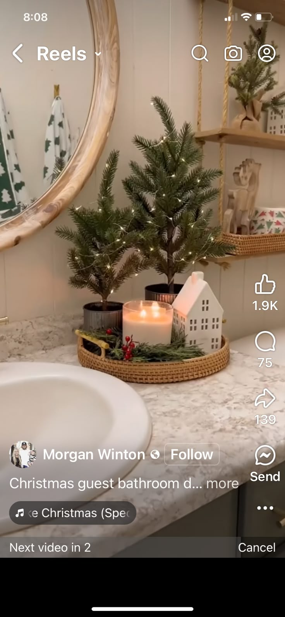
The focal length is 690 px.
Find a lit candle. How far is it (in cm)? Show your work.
Pixel: (147, 321)
Endpoints: (122, 316), (171, 328)
Span in the image = √((171 − 122)² + (328 − 316)²) = 50 px
Actual span ≈ 10.2 cm
Depth = focal length × actual span ÷ span in the image = 690 × 10.2 ÷ 50 = 140.8 cm
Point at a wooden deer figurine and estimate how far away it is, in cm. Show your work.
Pixel: (242, 198)
Endpoints: (234, 233), (251, 158)
Span in the image = √((251 − 234)² + (233 − 158)²) = 77 px
Actual span ≈ 19.7 cm
Depth = focal length × actual span ÷ span in the image = 690 × 19.7 ÷ 77 = 176.5 cm
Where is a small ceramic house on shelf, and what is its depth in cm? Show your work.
Pixel: (198, 314)
Endpoints: (189, 276), (208, 353)
Span in the image = √((208 − 189)² + (353 − 276)²) = 79 px
Actual span ≈ 16.4 cm
Depth = focal length × actual span ÷ span in the image = 690 × 16.4 ÷ 79 = 143.2 cm
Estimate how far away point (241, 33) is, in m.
1.762
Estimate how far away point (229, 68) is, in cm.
173.1
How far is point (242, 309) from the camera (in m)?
1.992
